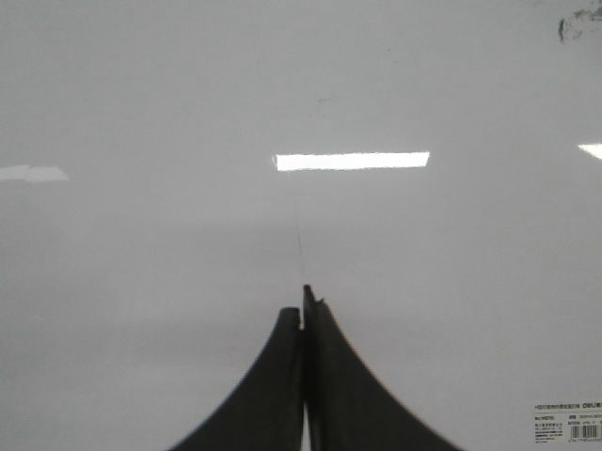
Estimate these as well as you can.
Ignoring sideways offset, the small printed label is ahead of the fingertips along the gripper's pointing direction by 0.157 m.
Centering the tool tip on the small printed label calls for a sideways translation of 0.187 m to the right.
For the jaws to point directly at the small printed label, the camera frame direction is down.
